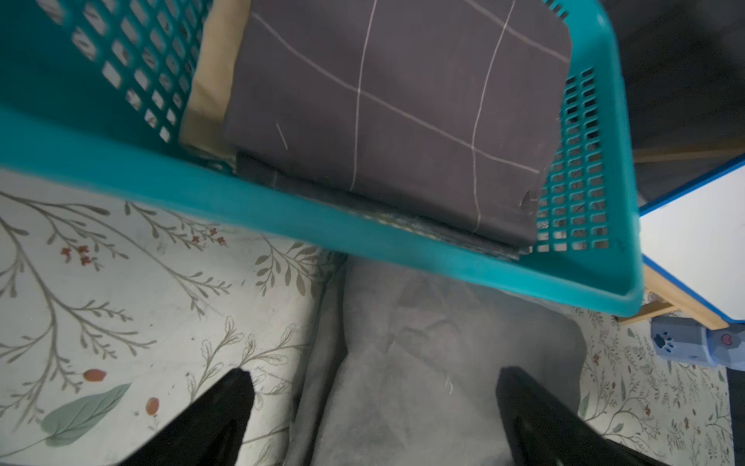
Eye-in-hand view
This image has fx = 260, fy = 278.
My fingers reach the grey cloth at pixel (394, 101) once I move 14 millimetres right, 83 millimetres up and 119 millimetres forward.
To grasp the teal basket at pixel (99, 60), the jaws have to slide left.
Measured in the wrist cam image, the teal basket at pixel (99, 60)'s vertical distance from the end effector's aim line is 98 millimetres up.
